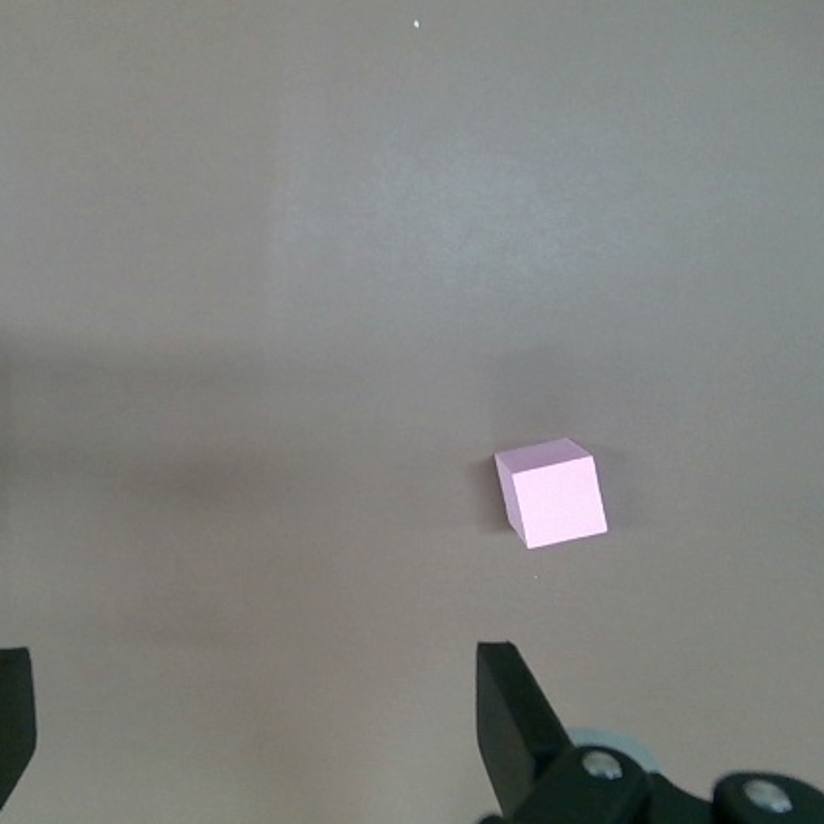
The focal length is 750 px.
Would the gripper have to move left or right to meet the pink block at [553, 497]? right
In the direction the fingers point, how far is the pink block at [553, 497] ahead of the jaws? roughly 0.38 meters
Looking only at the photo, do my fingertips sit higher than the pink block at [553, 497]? no
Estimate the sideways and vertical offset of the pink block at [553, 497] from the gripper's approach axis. 0.20 meters to the right, then 0.07 meters down
